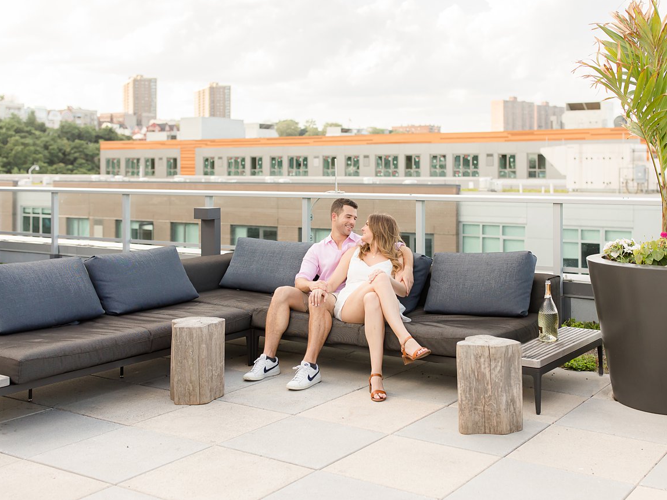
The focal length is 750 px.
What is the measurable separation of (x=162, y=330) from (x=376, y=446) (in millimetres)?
1512

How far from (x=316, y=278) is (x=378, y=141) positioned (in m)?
57.9

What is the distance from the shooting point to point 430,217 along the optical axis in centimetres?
589

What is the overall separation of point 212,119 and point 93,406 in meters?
69.1

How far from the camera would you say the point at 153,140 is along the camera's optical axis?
248 ft

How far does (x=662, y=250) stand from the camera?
376 cm

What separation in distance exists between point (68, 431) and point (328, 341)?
151 centimetres

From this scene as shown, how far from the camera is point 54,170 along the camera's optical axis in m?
55.6

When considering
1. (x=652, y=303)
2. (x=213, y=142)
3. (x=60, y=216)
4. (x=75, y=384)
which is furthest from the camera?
(x=213, y=142)

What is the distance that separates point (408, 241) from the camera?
580 cm

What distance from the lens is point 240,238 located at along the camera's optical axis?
5749 millimetres

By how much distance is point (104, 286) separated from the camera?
15.2ft

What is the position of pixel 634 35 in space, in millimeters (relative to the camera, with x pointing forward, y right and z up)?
(3870, 1580, 1128)

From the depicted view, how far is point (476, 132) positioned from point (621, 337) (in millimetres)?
57039

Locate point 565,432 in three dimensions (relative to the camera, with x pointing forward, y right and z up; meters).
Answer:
(3.47, 1.08, -0.85)

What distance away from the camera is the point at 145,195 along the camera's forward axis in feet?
26.0

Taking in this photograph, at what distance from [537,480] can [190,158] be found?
220 ft

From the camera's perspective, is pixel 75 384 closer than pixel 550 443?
No

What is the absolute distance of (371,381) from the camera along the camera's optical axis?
13.3 feet

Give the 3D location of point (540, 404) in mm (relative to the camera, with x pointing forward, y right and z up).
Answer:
(3735, 1040, -776)

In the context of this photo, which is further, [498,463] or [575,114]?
[575,114]

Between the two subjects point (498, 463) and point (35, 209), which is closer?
point (498, 463)

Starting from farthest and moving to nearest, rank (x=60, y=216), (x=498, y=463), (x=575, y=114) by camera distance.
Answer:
1. (x=575, y=114)
2. (x=60, y=216)
3. (x=498, y=463)
